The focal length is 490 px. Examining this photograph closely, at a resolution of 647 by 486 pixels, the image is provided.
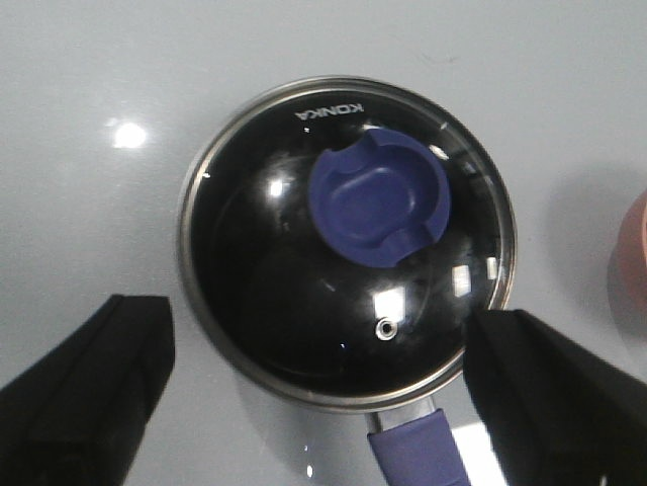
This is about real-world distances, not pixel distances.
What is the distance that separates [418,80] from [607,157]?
16.5 cm

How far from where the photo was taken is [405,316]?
9.44 inches

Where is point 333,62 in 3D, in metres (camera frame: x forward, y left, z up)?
(0.390, -0.007, 0.124)

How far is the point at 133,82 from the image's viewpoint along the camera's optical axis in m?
0.359

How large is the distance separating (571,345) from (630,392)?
0.051 feet

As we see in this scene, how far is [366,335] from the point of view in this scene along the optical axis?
23.5 cm

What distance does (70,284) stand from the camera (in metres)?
0.311

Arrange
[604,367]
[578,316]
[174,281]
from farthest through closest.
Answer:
[578,316], [174,281], [604,367]

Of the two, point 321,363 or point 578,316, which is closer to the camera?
point 321,363

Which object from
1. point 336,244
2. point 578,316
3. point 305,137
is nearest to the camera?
point 336,244

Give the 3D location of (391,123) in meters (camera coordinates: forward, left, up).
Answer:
(0.281, -0.038, 0.055)

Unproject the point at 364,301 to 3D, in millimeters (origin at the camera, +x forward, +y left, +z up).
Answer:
(238, -19, -39)

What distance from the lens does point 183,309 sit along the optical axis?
1.045ft

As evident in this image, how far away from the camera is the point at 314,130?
267 millimetres

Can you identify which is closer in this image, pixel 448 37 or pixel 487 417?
pixel 487 417

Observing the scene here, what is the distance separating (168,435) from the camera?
0.969ft

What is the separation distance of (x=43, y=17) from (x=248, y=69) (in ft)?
0.495

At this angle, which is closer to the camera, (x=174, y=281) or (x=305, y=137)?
(x=305, y=137)

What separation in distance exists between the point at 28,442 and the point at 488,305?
22.4cm

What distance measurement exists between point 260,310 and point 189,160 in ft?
0.508

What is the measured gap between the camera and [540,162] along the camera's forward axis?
1.286ft

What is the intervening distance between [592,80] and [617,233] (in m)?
0.137

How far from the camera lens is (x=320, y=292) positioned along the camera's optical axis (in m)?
0.237
